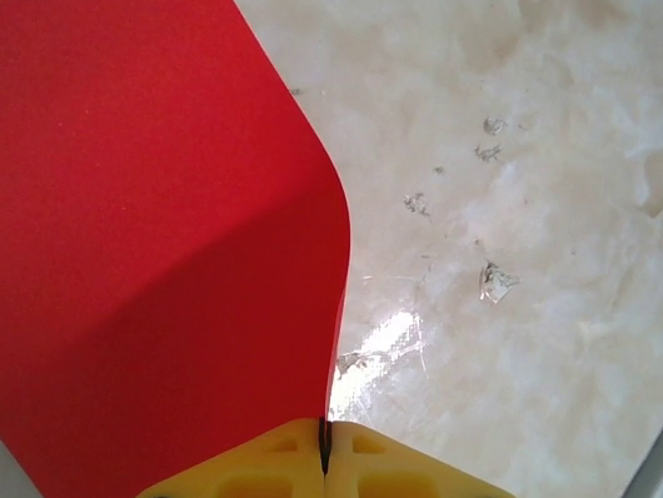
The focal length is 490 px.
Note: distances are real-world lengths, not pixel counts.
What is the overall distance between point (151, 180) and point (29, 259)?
3.3cm

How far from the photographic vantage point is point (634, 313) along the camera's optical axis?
204 millimetres

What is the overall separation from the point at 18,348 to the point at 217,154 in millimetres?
65

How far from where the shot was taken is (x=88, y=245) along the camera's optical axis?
11.3 centimetres

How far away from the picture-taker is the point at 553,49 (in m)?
0.199

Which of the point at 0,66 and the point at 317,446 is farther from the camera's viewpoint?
the point at 0,66

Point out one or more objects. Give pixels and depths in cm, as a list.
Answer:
- sheet (118, 214): 11.7 cm

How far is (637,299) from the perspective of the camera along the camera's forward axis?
8.09 inches

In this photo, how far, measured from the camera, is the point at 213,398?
0.119 metres

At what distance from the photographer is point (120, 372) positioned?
0.370 feet

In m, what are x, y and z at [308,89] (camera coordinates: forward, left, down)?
(0.151, 0.007, -0.048)

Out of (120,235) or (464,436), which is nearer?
(120,235)

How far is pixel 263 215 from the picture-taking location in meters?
0.132

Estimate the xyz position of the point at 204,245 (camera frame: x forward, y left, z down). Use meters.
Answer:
(0.124, 0.032, -0.001)

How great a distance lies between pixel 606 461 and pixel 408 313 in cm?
10.7

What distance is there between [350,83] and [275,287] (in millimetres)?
71

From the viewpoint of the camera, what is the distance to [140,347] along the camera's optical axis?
0.377ft
